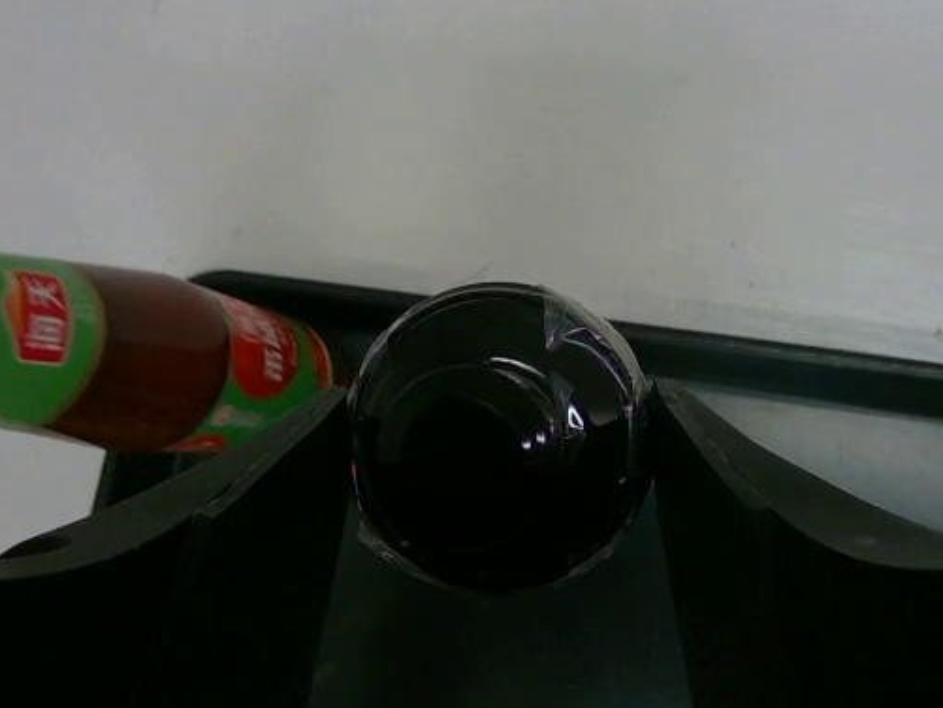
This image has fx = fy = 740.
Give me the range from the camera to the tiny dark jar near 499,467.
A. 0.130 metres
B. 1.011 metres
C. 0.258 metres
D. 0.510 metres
A

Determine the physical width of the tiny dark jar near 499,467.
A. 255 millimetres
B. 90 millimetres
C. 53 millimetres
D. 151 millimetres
C

